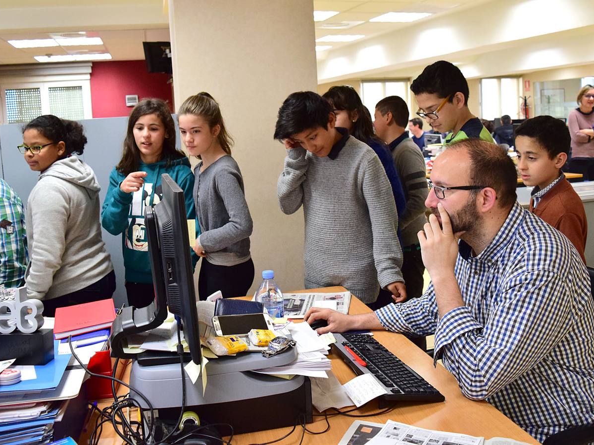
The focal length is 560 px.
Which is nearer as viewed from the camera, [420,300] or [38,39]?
[420,300]

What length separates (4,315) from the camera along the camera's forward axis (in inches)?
48.1

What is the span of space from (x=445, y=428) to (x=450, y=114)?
63.1 inches

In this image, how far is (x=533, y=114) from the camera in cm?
1570

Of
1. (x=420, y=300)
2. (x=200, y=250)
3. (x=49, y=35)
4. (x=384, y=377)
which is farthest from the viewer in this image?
(x=49, y=35)

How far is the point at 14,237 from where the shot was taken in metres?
2.40

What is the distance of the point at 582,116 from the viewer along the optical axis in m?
7.20

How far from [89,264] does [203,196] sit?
548 millimetres

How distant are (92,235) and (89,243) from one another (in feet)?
0.12

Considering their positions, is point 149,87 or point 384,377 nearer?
point 384,377

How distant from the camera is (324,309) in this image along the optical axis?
5.88ft

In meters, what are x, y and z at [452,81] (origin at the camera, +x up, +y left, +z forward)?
(0.61, -0.67, 2.45)

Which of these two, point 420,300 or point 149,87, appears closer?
point 420,300

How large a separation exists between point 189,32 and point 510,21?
6453mm

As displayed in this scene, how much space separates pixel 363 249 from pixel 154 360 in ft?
4.05

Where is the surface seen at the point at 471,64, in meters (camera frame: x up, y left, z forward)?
(4.24, -4.68, 15.09)

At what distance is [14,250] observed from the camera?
238 cm

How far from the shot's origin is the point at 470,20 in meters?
8.80

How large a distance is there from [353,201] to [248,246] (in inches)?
20.1

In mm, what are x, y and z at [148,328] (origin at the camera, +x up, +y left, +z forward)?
(-235, 331, 1231)

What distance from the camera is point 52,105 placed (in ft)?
33.9

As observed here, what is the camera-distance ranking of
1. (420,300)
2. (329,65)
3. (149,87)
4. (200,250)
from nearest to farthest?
(420,300) < (200,250) < (149,87) < (329,65)

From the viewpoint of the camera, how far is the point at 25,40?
794 centimetres
